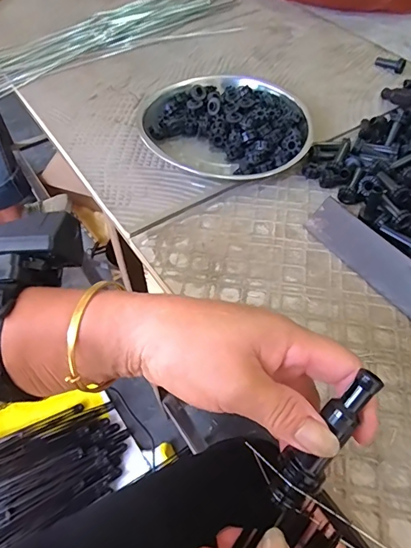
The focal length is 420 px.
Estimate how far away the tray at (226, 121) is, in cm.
46.9
